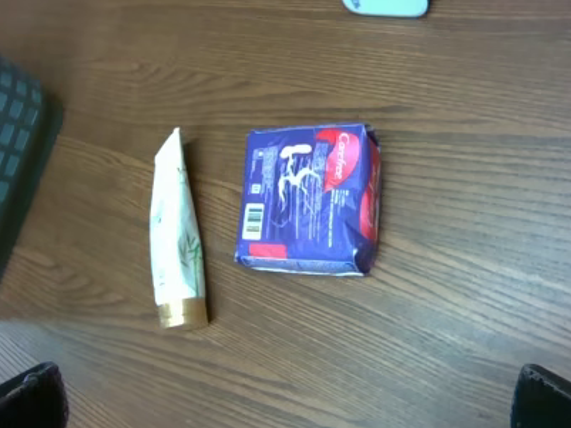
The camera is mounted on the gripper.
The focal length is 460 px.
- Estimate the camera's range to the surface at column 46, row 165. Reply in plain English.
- The surface at column 46, row 165 lies at roughly 0.656 meters from the camera.
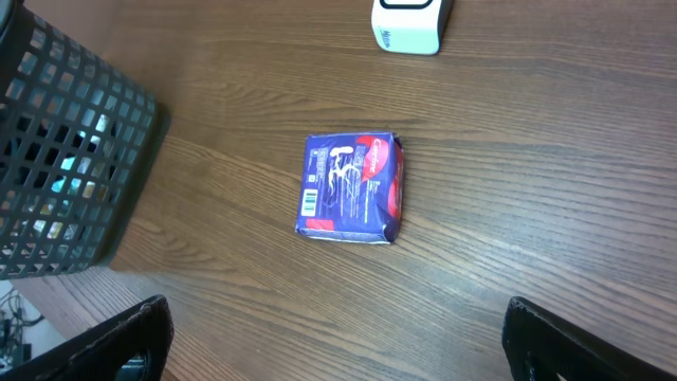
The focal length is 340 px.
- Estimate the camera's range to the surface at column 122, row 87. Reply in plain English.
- The surface at column 122, row 87 lies at roughly 0.561 meters from the camera.
